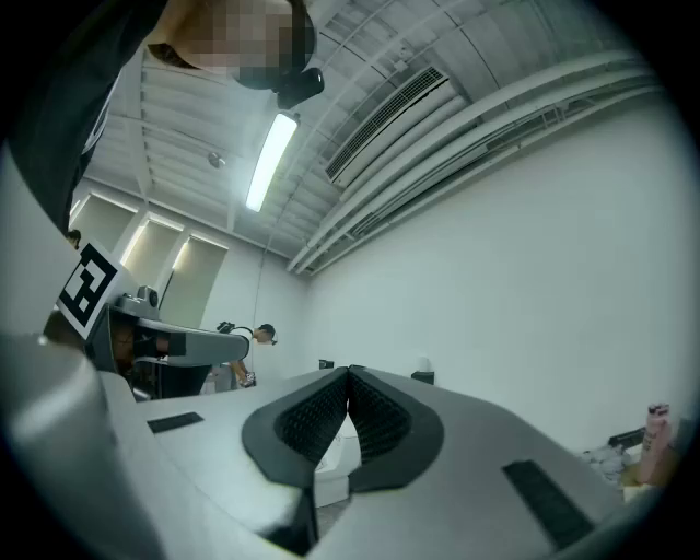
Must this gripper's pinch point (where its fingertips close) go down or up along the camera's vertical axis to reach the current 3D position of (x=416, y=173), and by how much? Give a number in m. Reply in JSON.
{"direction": "up", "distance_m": 0.915}

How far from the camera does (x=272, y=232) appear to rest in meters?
2.561

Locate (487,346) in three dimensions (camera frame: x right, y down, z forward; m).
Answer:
(0.740, 0.356, 0.708)

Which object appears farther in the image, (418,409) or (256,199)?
(256,199)

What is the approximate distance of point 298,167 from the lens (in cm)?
160.2

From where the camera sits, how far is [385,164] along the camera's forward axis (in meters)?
1.229

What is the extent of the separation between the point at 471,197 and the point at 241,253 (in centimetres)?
335.6

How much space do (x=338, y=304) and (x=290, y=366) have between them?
1.464 metres

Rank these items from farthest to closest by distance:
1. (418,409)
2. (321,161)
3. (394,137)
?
(321,161) > (394,137) > (418,409)

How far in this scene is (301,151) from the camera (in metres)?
1.176

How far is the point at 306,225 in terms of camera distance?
2486 millimetres

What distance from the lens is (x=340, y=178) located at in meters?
1.432

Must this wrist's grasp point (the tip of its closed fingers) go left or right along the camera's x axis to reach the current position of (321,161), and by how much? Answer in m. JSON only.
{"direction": "left", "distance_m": 0.306}

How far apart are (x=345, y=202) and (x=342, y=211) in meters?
0.096

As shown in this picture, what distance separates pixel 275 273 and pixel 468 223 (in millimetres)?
3005

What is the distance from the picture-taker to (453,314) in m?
0.935

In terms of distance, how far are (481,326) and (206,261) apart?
11.427 feet

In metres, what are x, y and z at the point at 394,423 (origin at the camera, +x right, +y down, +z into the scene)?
(0.023, 0.075, 0.069)

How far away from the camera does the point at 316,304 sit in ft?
8.801

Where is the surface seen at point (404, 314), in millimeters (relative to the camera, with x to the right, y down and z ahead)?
(422, 267, 1250)

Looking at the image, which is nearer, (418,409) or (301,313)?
(418,409)

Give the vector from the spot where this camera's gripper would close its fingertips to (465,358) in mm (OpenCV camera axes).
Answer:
(662, 390, 673)

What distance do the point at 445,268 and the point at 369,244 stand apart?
3.520 ft

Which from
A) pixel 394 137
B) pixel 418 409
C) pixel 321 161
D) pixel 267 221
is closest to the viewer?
pixel 418 409

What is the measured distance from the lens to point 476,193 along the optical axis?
40.05 inches

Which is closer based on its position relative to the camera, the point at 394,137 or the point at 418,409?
the point at 418,409

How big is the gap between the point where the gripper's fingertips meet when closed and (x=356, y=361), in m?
1.560
